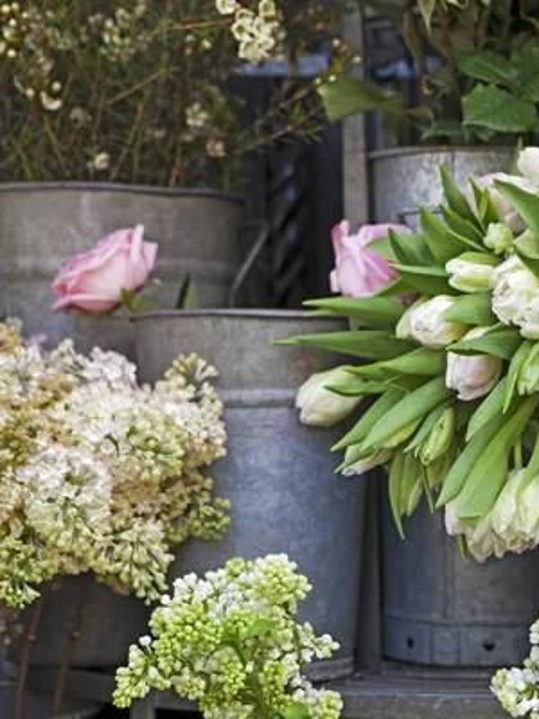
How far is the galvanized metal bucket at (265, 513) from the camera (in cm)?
251.8
